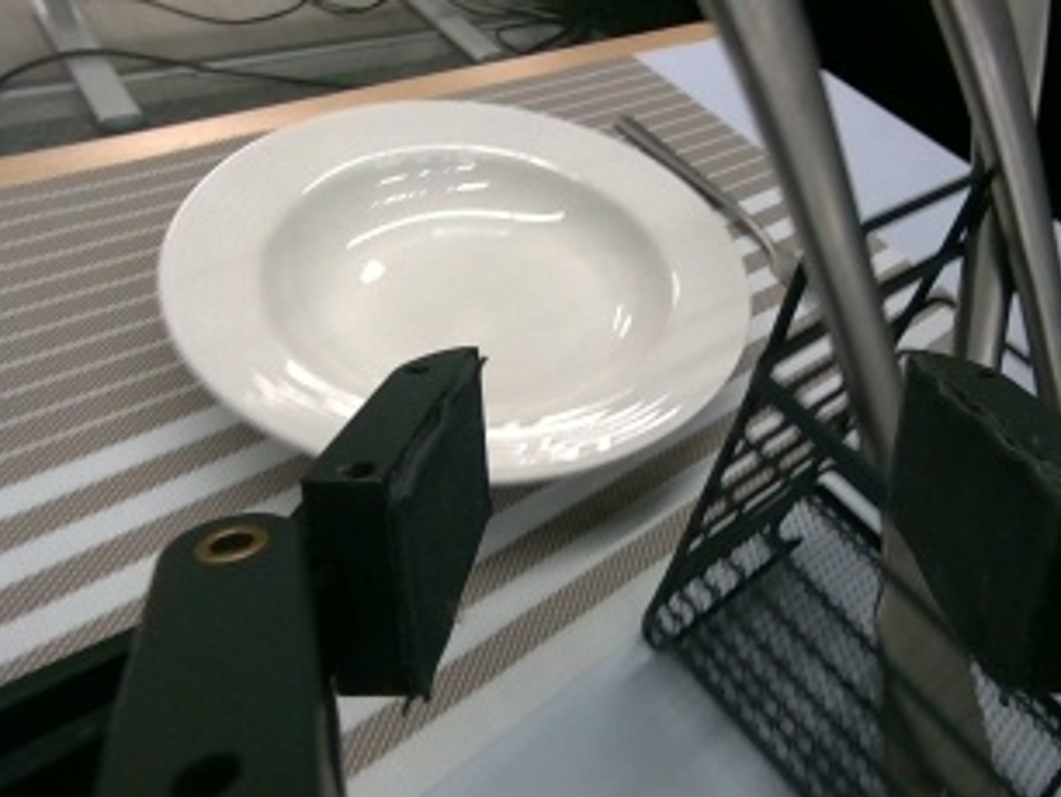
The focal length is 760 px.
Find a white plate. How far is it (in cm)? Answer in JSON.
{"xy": [414, 230], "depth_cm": 31.8}
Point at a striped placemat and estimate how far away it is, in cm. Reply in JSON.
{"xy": [81, 455], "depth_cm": 23.7}
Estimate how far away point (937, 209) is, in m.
0.428
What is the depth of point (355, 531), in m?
0.073
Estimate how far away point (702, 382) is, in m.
0.259
